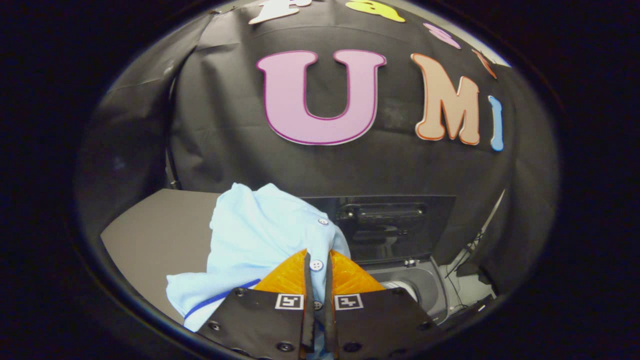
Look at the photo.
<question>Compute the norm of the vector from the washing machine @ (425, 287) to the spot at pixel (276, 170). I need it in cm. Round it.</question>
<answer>Around 56 cm</answer>
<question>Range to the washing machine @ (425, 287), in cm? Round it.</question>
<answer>Around 29 cm</answer>
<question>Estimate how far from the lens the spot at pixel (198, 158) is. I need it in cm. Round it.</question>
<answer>Around 40 cm</answer>
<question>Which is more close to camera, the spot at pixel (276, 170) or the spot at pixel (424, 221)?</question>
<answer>The spot at pixel (424, 221)</answer>
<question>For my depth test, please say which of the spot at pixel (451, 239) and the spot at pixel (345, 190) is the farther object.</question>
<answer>The spot at pixel (451, 239)</answer>
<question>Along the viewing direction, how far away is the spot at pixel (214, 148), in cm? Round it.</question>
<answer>Around 39 cm</answer>
